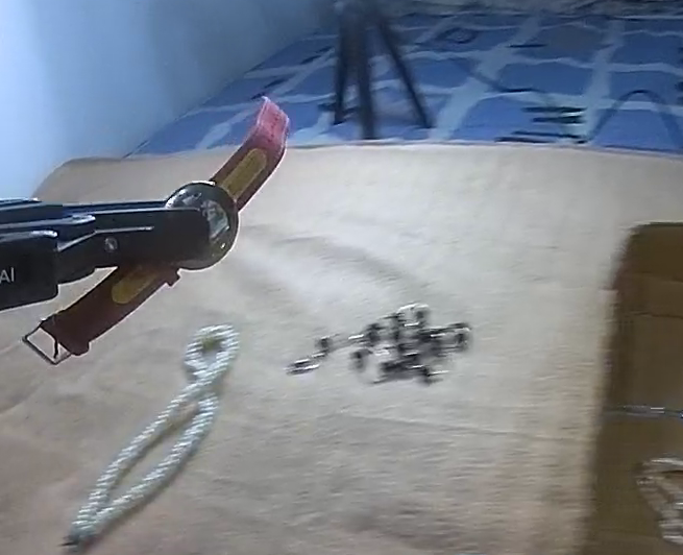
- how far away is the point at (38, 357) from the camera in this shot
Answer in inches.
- Approx. 19.0 in
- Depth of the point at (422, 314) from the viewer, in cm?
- Approx. 40.1 cm
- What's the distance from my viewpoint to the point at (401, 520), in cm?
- Approx. 28.3 cm
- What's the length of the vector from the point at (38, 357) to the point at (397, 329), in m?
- Approx. 0.299 m
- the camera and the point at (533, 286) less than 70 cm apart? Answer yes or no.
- Yes
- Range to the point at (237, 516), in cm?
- Approx. 30.9 cm
